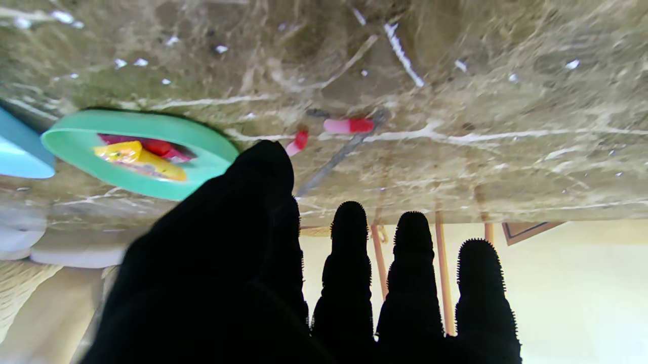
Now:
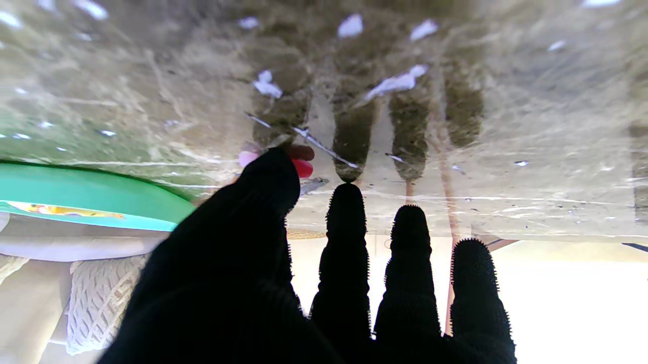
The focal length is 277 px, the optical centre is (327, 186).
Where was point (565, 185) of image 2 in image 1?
[610, 101]
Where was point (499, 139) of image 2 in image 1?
[557, 26]
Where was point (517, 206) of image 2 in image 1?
[560, 146]
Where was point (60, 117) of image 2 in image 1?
[191, 27]
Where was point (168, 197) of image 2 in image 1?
[234, 151]
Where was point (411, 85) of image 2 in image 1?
out of view
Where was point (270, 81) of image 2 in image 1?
out of view
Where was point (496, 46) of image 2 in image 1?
out of view
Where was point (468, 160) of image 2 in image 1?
[526, 62]
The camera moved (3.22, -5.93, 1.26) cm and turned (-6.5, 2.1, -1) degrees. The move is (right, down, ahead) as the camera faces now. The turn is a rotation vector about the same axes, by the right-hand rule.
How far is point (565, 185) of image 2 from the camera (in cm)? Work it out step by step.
Same point in image 1: (610, 101)
Lens distortion: small
Corrected for the turn = (610, 101) rotated by (6.5, -2.1, 1) degrees = (602, 74)
Disparity in y = 74 − 185 = -111 px
Pixels from centre = 74 − 186 = -112 px
Depth = (focal length × move down − pixels from centre × move ahead) ÷ disparity = (277 × (-5.93) − (-112) × 1.26) ÷ (-111) = (-1642.61 − (-141.12)) ÷ (-111) = -1501.49 ÷ (-111) = 13.5 cm
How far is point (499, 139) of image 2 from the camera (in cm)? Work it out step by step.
Same point in image 1: (557, 26)
Lens distortion: small
Corrected for the turn = (557, 26) rotated by (6.5, -2.1, 1) degrees = (560, -9)
Disparity in y = -9 − 139 = -148 px
Pixels from centre = -9 − 186 = -195 px
Depth = (focal length × move down − pixels from centre × move ahead) ÷ disparity = (277 × (-5.93) − (-195) × 1.26) ÷ (-148) = (-1642.61 − (-245.7)) ÷ (-148) = -1396.91 ÷ (-148) = 9.4 cm
